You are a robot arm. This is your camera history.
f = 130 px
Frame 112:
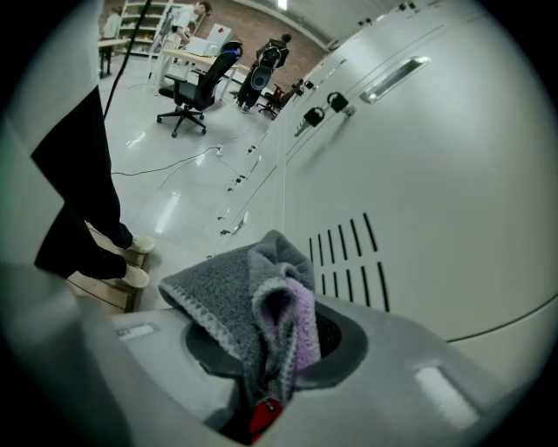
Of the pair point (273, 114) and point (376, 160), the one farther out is point (273, 114).
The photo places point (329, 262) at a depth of 10.3 cm.
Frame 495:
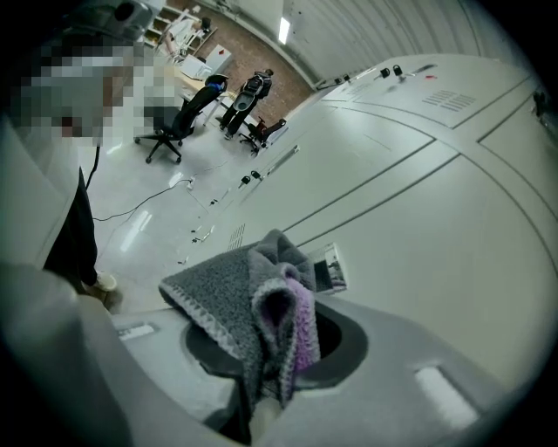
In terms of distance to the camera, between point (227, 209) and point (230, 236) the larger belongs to point (227, 209).
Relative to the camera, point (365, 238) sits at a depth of 9.7 cm.
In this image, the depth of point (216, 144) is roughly 210.3 cm.
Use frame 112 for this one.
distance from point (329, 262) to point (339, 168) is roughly 9.4 cm
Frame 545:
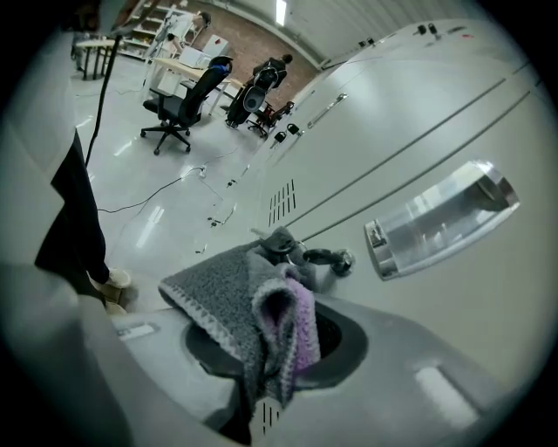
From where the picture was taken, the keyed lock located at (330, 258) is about 9.9 cm away.
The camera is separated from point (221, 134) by 191.8 cm.
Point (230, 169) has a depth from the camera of 166.6 cm.
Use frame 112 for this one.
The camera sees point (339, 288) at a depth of 8.7 cm.
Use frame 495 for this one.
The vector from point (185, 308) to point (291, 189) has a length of 20.7 cm.
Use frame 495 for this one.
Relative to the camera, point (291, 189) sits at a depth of 21.8 cm.
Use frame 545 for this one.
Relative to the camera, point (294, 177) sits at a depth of 21.2 cm.
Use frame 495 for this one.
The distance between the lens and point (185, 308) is 4.8 cm.
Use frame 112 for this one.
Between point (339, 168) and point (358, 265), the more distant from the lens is point (339, 168).
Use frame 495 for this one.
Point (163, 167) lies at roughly 116.2 cm from the camera.
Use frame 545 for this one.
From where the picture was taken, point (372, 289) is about 7.1 cm away.
